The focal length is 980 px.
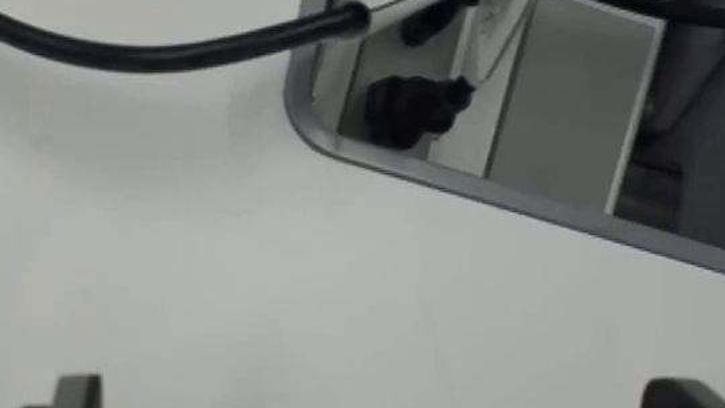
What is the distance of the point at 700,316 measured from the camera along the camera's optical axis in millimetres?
331

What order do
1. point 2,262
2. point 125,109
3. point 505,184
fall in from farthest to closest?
point 505,184, point 125,109, point 2,262

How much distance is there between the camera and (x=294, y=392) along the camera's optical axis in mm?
273

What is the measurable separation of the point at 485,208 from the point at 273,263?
72mm

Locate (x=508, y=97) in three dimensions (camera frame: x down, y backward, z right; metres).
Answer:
(-0.034, -0.335, 0.045)

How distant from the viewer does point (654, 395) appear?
165mm

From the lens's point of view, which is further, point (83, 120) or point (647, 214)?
point (647, 214)

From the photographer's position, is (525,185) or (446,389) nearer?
(446,389)

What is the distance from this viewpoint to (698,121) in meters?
0.36

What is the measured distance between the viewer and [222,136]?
291 mm

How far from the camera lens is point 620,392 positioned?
31.2 centimetres

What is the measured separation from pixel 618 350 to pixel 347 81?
117 mm

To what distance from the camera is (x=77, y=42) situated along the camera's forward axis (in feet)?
0.79

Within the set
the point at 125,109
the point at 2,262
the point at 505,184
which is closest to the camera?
the point at 2,262

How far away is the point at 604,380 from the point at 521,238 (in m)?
0.05

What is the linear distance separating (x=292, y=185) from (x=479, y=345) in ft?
0.24

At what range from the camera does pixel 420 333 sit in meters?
0.29

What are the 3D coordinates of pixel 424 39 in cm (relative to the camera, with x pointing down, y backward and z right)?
(-5.1, -32.3, 1.8)

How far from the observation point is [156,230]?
27.4 centimetres

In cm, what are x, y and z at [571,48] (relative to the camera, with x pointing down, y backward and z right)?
(-5.0, -35.1, 6.7)

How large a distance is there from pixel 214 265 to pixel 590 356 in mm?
118

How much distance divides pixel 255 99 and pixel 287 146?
0.057ft

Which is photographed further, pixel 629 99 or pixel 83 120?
pixel 629 99
